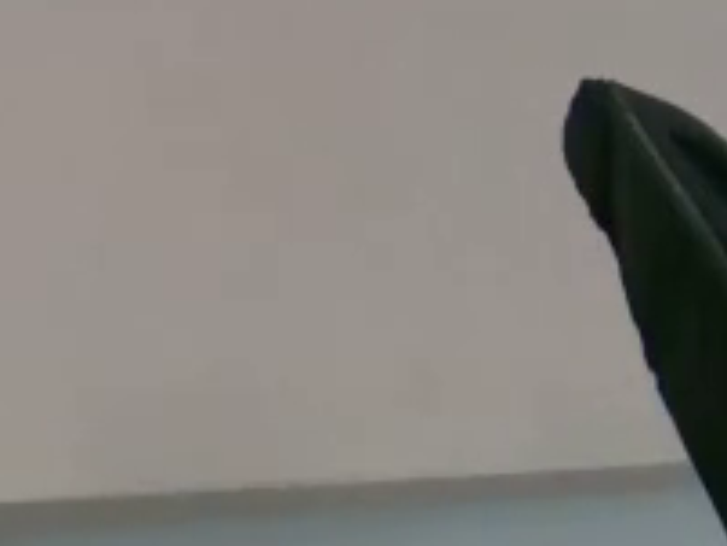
Prompt: Note to self: check how much farther the surface at <576, 395> is from the camera than the surface at <81, 489>. Reply in plain English.
Response: 4.4 centimetres more distance.

Prompt: Depth to the surface at <164, 464>, please. Reply in plain English.
Response: The depth is 28.7 centimetres.

Prompt: Given 70 centimetres, is the surface at <580, 388> nearer the camera than that?
Response: yes

Prompt: what is distance of the surface at <490, 276> to the camera
Reply in plain English.
Response: The surface at <490, 276> sits about 33.4 centimetres away.

Prompt: What depth does the camera see the surface at <124, 139> at? Reply in plain English.
Response: Looks like 33.0 centimetres.

Prompt: What's the depth to the surface at <547, 468>? Reply in plain English.
Response: Depth: 31.3 centimetres.

